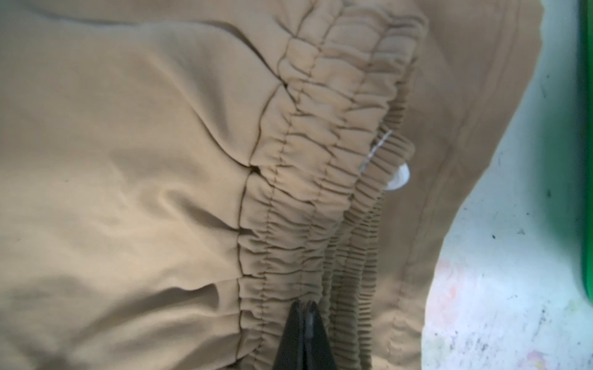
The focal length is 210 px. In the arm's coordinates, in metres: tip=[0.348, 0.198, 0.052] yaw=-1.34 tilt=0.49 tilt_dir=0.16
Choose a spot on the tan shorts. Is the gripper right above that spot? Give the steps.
Tan shorts: at (160, 160)
Where the gripper would land: (297, 300)
Gap right in the picture ≈ -0.068 m
Gap up in the picture ≈ 0.064 m
Picture right, in the arm's axes = (cos(yaw), sin(yaw)) = (cos(-1.34), sin(-1.34)) = (0.229, -0.973)
Picture up, in the arm's axes = (-sin(yaw), cos(yaw)) = (0.973, 0.229)
Move = gap right × picture right + gap up × picture up = -0.068 × (0.229, -0.973) + 0.064 × (0.973, 0.229) = (0.047, 0.081) m
Goal = tip + move = (0.348, 0.198) + (0.047, 0.081) = (0.395, 0.279) m
Distance to move = √(0.047² + 0.081²) = 0.094 m
Lined up (within 0.02 m)? 0.094 ≥ 0.02, so no
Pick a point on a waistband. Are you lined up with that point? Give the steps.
Waistband: at (320, 160)
Where the gripper would land: (297, 300)
Gap right in the picture ≈ 0.010 m
Gap up in the picture ≈ 0.063 m
Picture right, in the arm's axes = (cos(yaw), sin(yaw)) = (cos(-1.34), sin(-1.34)) = (0.229, -0.973)
Picture up, in the arm's axes = (-sin(yaw), cos(yaw)) = (0.973, 0.229)
Move = gap right × picture right + gap up × picture up = 0.010 × (0.229, -0.973) + 0.063 × (0.973, 0.229) = (0.064, 0.005) m
Goal = tip + move = (0.348, 0.198) + (0.064, 0.005) = (0.412, 0.203) m
Distance to move = √(0.064² + 0.005²) = 0.064 m
Lined up (within 0.02 m)? 0.064 ≥ 0.02, so no
